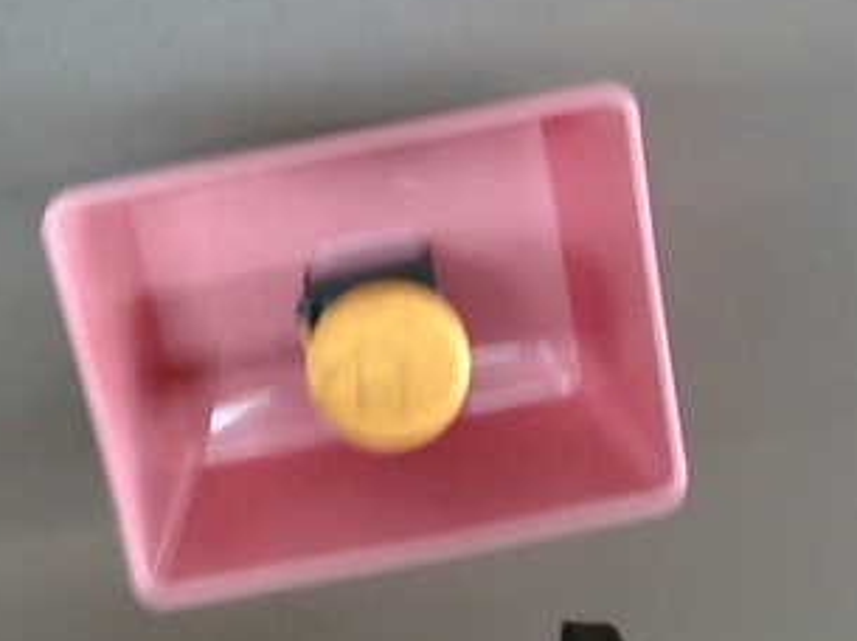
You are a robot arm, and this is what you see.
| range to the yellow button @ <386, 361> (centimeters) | 25.8 |
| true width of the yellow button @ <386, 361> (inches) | 1.5 |
